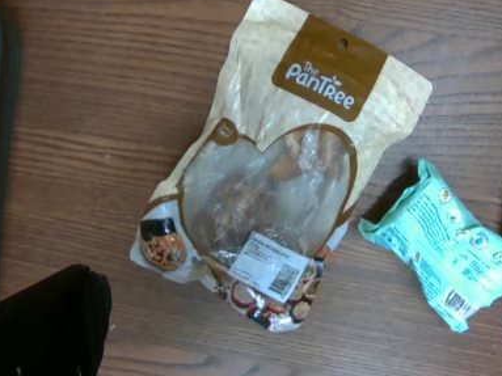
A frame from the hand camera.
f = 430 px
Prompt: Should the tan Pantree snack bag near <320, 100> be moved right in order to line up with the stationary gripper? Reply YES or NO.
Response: NO

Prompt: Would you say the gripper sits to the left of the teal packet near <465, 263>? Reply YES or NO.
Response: YES

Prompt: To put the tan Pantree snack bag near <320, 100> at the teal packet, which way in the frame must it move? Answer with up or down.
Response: down

